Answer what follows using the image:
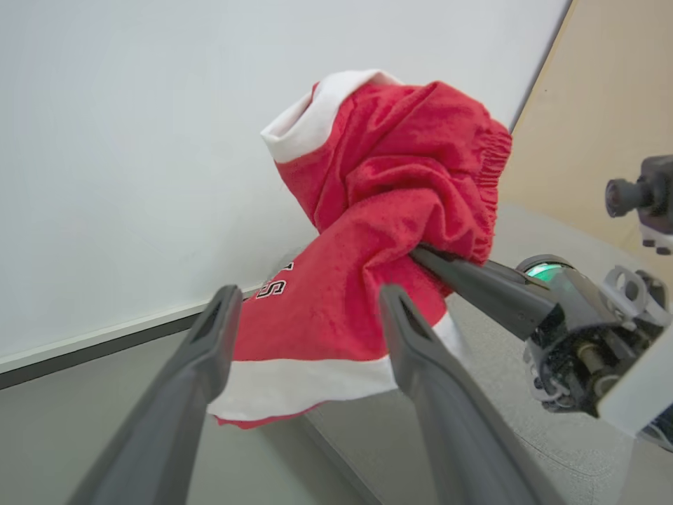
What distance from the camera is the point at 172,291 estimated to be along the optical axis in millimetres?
720

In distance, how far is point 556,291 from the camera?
18.9cm

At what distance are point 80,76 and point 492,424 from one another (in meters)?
0.611

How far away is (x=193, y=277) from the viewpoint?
29.36 inches

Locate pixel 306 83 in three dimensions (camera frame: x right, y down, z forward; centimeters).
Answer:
(-6.4, -35.9, 73.3)

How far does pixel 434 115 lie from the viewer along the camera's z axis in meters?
0.175

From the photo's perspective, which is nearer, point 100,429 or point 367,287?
point 367,287

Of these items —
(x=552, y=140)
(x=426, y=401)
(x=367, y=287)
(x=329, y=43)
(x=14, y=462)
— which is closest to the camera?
(x=426, y=401)

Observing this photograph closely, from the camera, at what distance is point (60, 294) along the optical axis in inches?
21.43

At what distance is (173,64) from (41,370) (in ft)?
1.974

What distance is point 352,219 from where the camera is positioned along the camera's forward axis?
178mm

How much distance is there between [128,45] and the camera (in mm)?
473

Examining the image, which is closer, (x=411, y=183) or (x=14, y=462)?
(x=411, y=183)

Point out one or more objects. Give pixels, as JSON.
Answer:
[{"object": "low band", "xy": [275, 284]}]

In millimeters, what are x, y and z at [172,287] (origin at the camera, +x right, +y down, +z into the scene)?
(-360, 78, 717)

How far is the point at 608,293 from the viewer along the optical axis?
0.626ft

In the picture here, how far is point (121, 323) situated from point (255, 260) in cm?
34.1

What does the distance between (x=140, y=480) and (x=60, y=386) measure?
786 millimetres
